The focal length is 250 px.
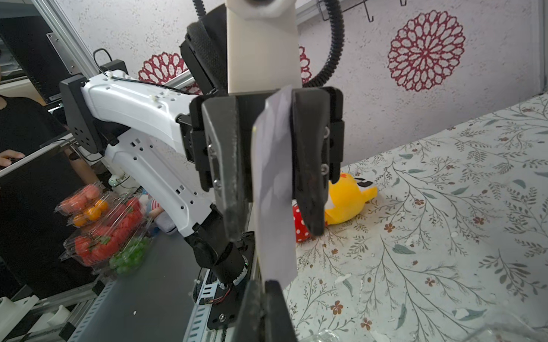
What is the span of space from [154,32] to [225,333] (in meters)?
0.649

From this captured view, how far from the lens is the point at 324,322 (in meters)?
0.385

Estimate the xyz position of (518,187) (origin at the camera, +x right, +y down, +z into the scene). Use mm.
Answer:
(390, 23, 419)

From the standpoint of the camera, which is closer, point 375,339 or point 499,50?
point 375,339

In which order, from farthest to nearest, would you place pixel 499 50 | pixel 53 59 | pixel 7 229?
pixel 7 229 > pixel 53 59 > pixel 499 50

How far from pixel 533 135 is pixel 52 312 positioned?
125.6 cm

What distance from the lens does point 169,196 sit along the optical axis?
41.5cm

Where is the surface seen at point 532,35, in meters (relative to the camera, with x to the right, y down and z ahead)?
(0.588, -0.291, 0.576)

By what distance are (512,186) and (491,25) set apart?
1.242 feet

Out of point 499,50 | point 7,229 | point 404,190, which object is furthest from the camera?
point 7,229

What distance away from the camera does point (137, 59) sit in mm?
640

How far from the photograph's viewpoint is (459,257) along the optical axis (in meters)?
0.374

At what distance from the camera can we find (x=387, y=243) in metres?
0.444

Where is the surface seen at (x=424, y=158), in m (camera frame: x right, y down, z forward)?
(0.332, -0.029, 0.568)

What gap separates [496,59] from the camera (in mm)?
605

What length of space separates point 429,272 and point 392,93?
434mm

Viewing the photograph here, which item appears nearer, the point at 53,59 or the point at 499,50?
the point at 499,50

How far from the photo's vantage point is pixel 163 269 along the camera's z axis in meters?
0.667

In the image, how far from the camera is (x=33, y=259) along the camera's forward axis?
80.9cm

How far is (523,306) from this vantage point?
0.998 ft

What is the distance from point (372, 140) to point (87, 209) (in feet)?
2.714

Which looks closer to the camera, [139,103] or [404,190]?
[139,103]

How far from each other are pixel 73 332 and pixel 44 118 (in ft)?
2.629
